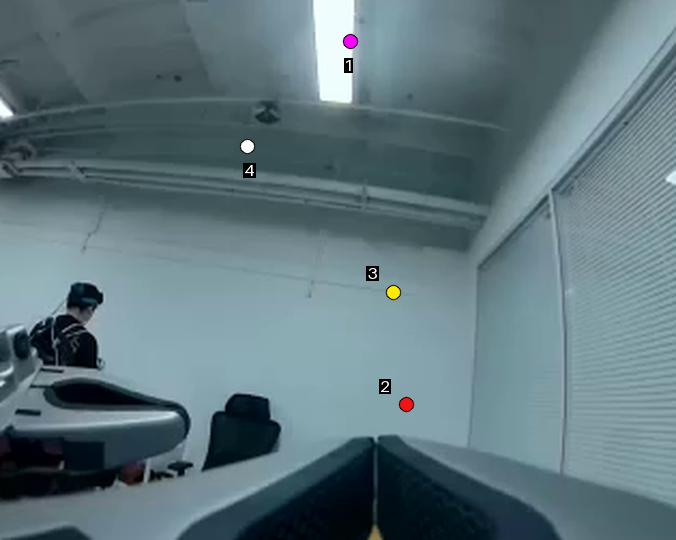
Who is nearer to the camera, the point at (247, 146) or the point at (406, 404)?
the point at (406, 404)
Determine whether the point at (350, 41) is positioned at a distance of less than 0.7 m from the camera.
no
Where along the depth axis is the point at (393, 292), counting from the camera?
approximately 2.8 m
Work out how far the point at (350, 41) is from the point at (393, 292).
approximately 1.9 m
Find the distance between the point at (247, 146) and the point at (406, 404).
approximately 2.8 m
